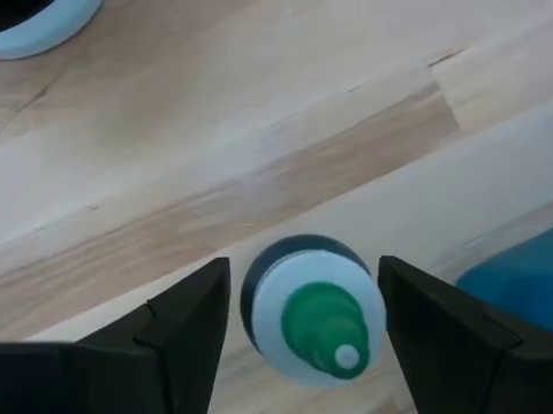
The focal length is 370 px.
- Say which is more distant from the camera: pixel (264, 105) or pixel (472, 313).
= pixel (264, 105)
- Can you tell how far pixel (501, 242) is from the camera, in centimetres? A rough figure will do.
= 17
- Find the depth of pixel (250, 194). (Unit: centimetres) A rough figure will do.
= 17
